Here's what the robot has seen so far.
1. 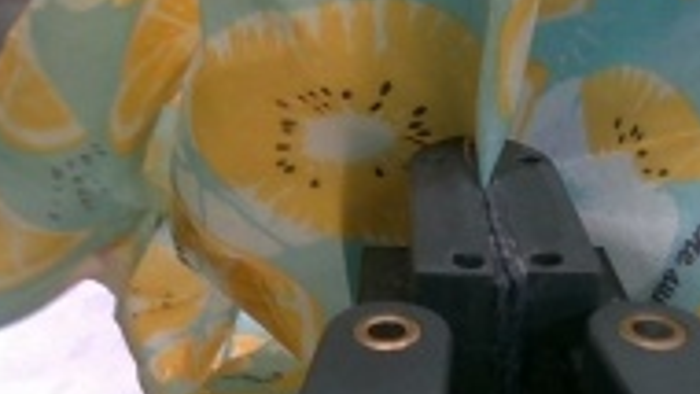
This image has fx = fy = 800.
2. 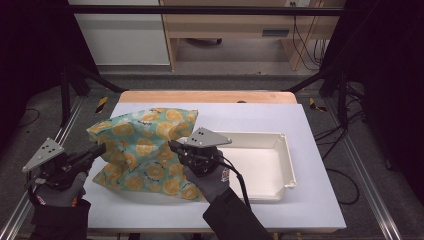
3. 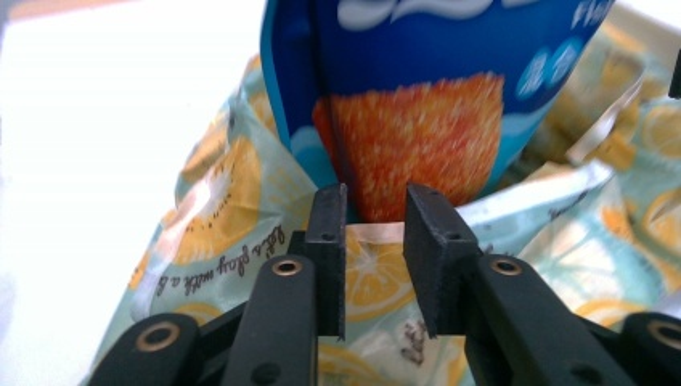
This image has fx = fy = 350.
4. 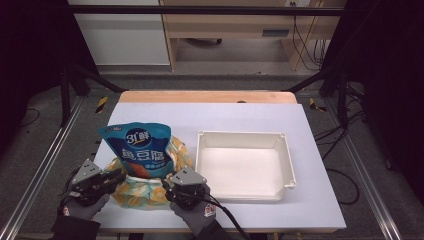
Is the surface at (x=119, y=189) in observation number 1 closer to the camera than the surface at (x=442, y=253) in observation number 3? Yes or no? No
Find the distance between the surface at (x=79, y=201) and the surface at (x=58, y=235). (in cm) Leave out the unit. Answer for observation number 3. 2.3
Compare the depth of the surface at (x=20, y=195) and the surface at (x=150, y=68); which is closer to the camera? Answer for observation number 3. surface at (x=20, y=195)
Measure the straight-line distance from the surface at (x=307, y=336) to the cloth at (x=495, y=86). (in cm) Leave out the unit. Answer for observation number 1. 6.1
